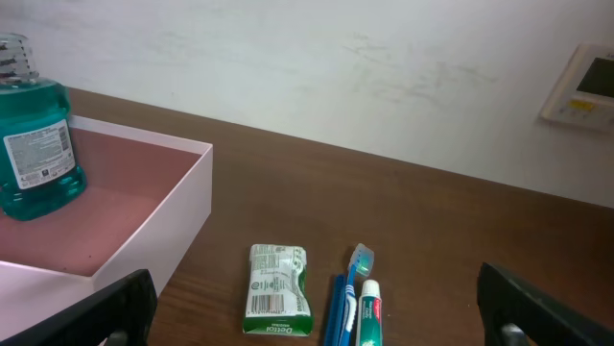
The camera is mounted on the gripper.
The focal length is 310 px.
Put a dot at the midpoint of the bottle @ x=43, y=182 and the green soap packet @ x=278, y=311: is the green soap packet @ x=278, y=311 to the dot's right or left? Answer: Right.
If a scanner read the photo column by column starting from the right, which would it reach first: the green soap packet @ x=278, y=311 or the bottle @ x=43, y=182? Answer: The green soap packet.
